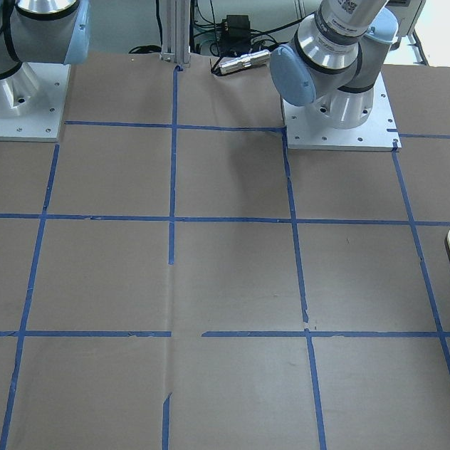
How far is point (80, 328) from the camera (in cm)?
85.2
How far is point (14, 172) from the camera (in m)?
1.003
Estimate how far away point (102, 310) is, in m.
0.869
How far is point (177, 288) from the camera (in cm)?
89.8
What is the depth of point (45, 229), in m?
0.945
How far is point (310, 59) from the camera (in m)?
0.860
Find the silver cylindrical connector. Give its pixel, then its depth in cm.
(246, 60), 117.6 cm
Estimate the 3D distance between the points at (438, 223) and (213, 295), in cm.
48.1
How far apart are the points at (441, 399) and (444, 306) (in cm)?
17.3
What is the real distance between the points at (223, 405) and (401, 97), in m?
0.837
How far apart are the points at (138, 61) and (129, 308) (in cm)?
64.1
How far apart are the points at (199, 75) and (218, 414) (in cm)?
78.0
